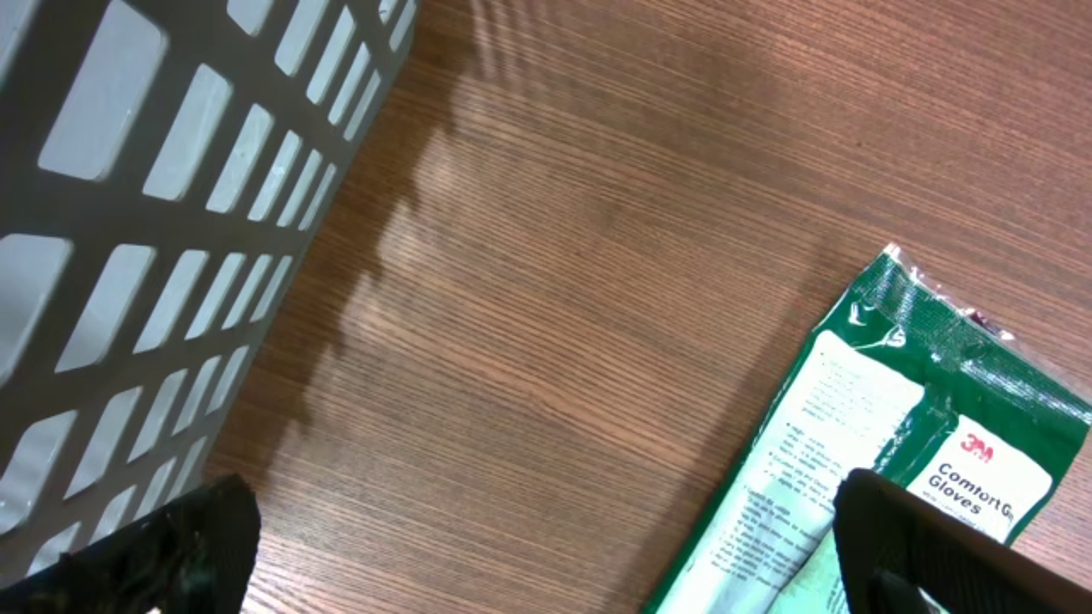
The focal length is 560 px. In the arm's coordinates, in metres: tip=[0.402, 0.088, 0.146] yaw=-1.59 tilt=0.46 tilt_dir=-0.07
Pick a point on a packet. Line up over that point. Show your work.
Packet: pixel (915, 399)
Spot straight below the gripper: (536, 384)
Offset right in the image ≈ 0.168 m
Offset up in the image ≈ -0.005 m
Image right, in the arm's axes = (cos(yaw), sin(yaw)) = (cos(-1.59), sin(-1.59)) = (-0.019, -1.000)
Image up, in the arm's axes = (-sin(yaw), cos(yaw)) = (1.000, -0.019)
Move = offset right * image right + offset up * image up = 0.168 * (-0.019, -1.000) + (-0.005) * (1.000, -0.019) = (-0.008, -0.168) m
New position = tip + move = (0.402, 0.088) + (-0.008, -0.168) = (0.394, -0.080) m
Distance to move = sqrt((-0.008)^2 + (-0.168)^2) = 0.168 m
Lined up already (within 0.02 m)? 0.168 >= 0.02, so no
